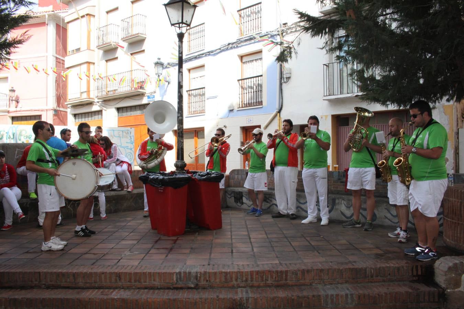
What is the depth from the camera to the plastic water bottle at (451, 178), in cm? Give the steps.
Edge pixels: (450, 173), (451, 186)
Real span across the line of sight ~ 21.5 cm
Span in the image = sqrt((451 - 450)**2 + (186 - 173)**2) = 13 px
Focal length ~ 350 px
Depth = focal length * real span / span in the image = 350 * 21.5 / 13 = 578.8 cm
